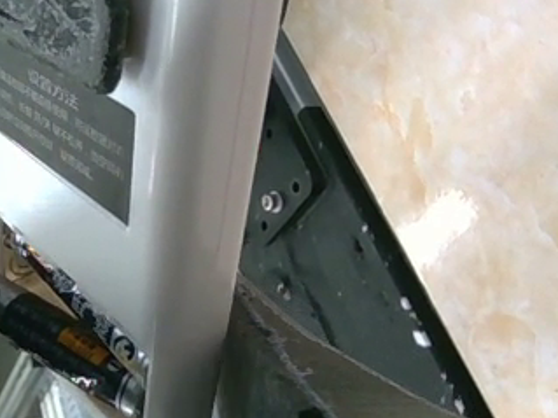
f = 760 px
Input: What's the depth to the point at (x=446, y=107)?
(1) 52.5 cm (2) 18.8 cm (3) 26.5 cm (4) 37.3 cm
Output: (4) 37.3 cm
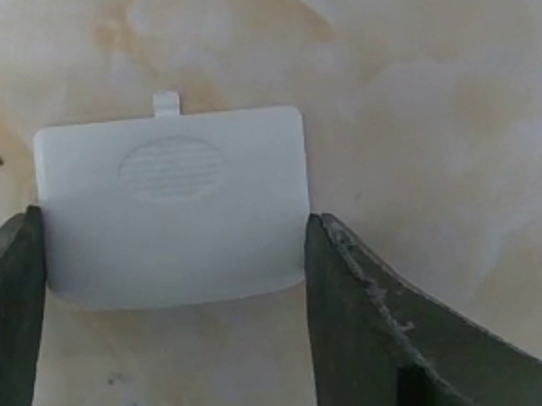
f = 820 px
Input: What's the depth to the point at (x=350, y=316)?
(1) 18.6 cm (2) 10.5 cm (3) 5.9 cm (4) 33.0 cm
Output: (2) 10.5 cm
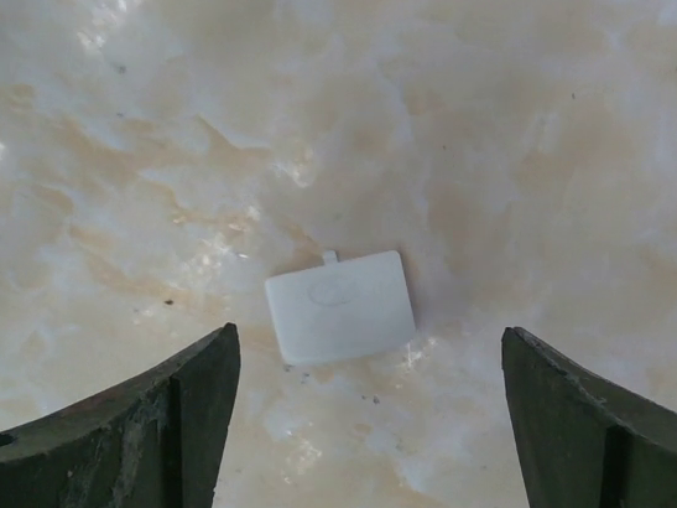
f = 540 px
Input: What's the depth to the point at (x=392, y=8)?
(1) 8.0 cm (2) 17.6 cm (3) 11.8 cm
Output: (2) 17.6 cm
